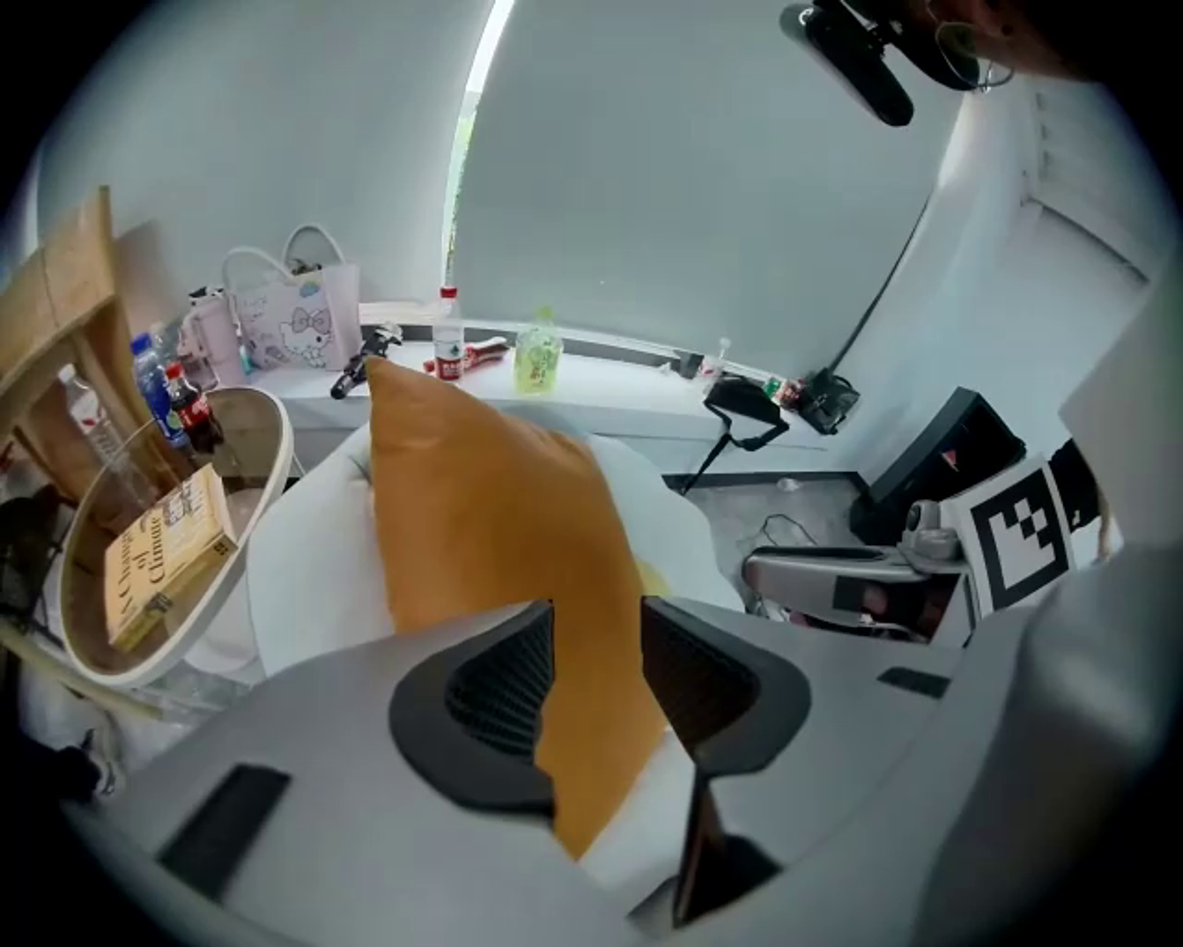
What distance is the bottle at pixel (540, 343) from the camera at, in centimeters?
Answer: 57.0 centimeters
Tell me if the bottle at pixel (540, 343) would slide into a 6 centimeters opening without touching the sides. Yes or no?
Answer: no
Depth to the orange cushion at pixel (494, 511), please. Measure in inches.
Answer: 9.1 inches
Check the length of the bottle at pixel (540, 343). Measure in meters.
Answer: 0.188 meters
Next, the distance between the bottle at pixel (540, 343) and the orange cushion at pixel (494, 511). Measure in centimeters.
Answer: 45.9 centimeters
